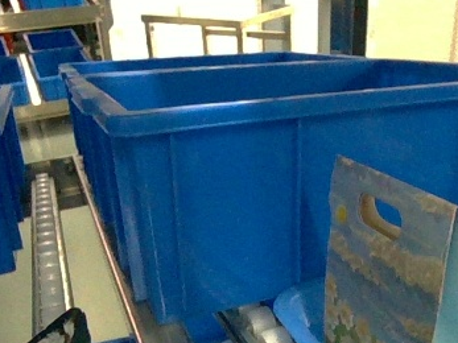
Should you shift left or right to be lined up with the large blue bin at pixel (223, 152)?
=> left
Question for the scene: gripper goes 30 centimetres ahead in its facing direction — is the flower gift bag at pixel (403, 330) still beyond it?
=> No
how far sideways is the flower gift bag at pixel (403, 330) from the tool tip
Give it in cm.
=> 7.2 right
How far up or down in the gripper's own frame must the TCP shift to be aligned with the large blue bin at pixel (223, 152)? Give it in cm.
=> 9.9 down
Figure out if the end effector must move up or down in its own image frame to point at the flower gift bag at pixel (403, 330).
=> down
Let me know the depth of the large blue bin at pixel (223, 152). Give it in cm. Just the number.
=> 40.0
